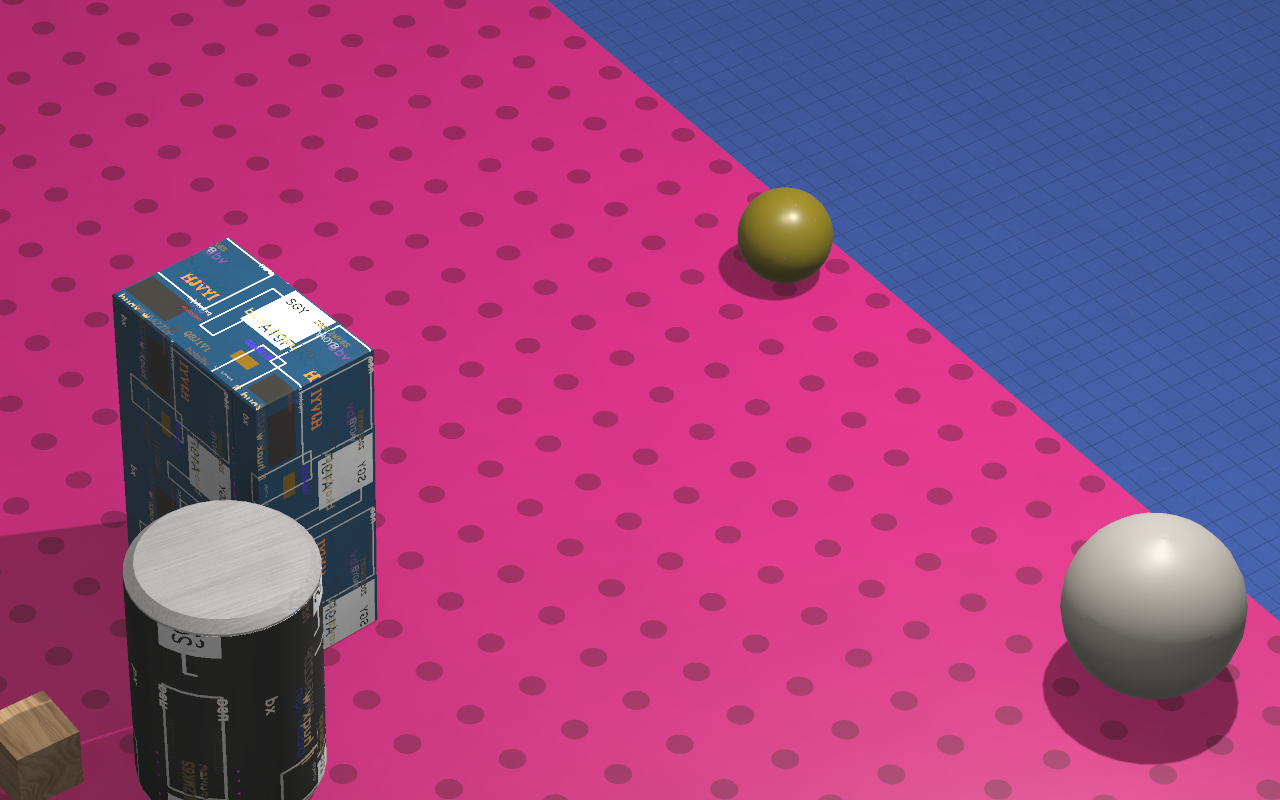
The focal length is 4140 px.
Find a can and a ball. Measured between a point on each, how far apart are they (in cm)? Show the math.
Can: at (226, 654), depth ≈ 152.3 cm
Ball: at (1154, 606), depth ≈ 161.0 cm
Difference in the image plane ≈ 35.2 cm
Depth difference = 161.0 − 152.3 = 8.7 cm
Straight-line distance = √(difference in the image plane² + depth difference²) = √(35.2² + 8.7²) = 36.3 cm
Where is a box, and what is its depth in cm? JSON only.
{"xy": [251, 412], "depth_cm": 156.1}
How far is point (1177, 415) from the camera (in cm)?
275.8
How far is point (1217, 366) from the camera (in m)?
2.799
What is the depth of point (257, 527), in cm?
155.6
